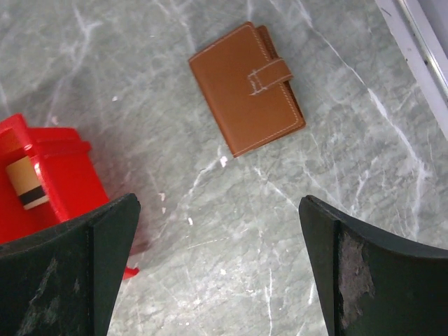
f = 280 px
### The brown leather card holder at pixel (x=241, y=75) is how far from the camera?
251 mm

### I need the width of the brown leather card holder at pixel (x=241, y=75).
79 mm

